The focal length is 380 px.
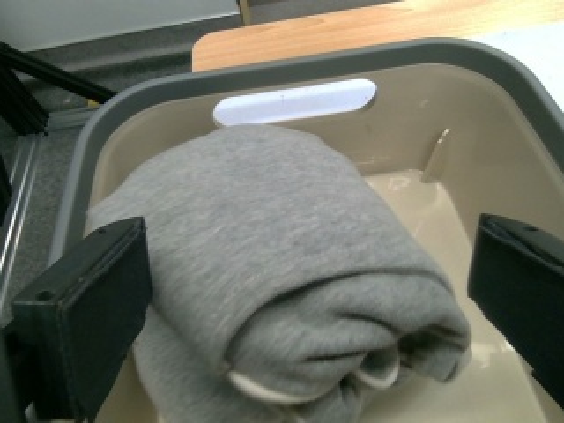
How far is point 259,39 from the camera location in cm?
36.1

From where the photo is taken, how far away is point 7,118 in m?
1.180

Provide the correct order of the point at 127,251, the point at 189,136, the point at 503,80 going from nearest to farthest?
the point at 127,251
the point at 503,80
the point at 189,136

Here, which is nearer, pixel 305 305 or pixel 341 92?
pixel 305 305

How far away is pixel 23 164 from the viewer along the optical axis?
1.169 metres

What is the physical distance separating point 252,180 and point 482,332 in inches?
5.60

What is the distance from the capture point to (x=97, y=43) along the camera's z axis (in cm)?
134.1

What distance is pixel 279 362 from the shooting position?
9.7cm

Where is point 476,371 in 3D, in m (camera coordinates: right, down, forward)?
(0.091, 0.075, 0.181)

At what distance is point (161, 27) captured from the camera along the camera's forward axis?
1313mm

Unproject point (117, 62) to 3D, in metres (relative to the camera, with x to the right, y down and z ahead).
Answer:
(-0.565, -0.511, 1.279)

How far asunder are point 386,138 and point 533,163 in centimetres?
7.6

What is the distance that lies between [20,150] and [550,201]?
1433 mm

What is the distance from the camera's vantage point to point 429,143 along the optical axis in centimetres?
21.9

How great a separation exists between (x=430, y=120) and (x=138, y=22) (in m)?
1.341

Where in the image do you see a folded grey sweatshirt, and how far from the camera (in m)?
(282, 265), 0.102 m

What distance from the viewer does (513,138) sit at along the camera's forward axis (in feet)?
0.557

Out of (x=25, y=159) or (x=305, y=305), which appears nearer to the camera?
(x=305, y=305)
